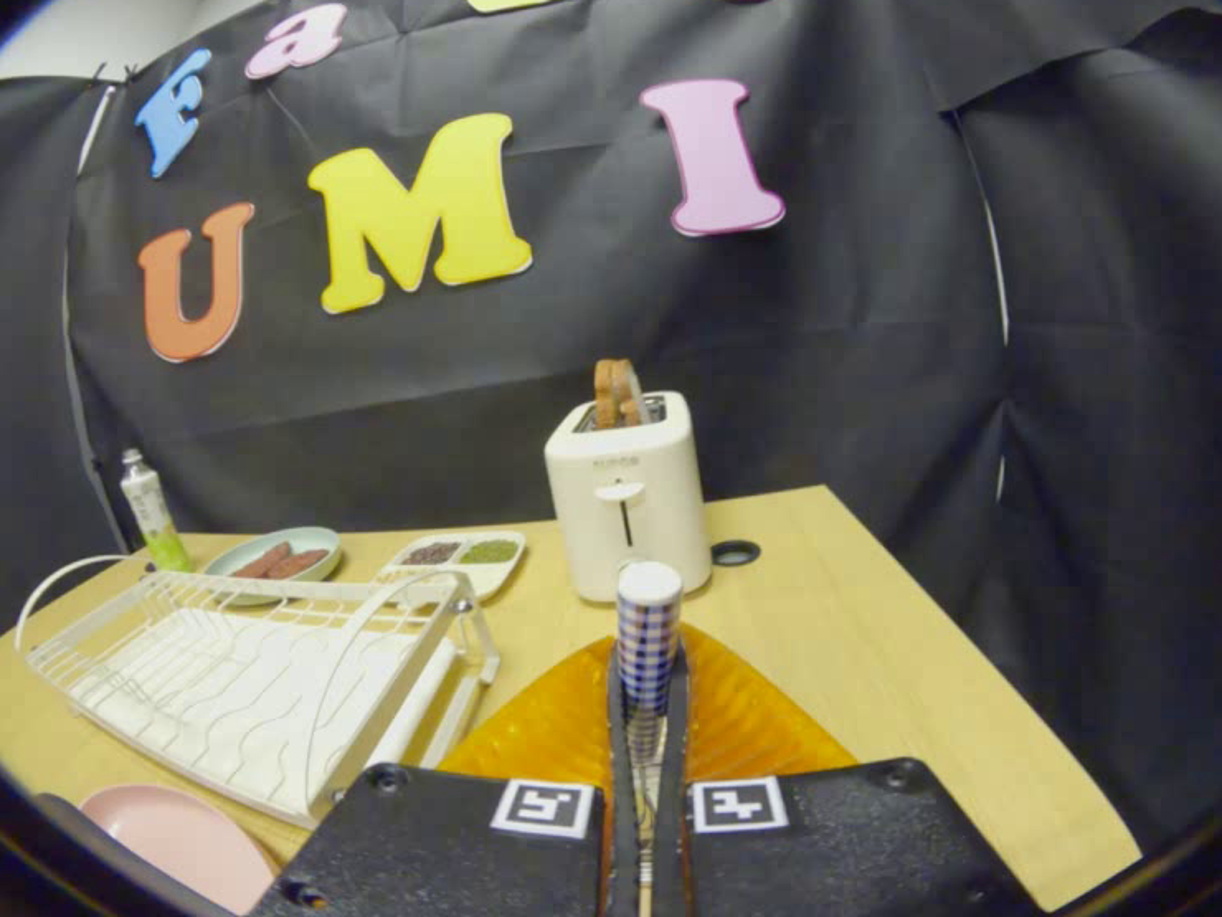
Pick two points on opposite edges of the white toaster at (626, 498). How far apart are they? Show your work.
Actual size ≈ 12.6 cm
Edge pixels: (555, 510), (701, 486)
Size in pixels = sqrt((701 - 555)^2 + (510 - 486)^2) = 148 px
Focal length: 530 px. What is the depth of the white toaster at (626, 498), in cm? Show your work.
Depth = focal length * actual size / size in pixels = 530 * 12.6 / 148 = 45.1 cm
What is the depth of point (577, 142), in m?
0.694
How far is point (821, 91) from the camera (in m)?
0.664
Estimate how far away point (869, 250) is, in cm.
72.9
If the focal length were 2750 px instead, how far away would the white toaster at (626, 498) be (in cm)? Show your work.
Depth = focal length * actual size / size in pixels = 2750 * 12.6 / 148 = 234.1 cm
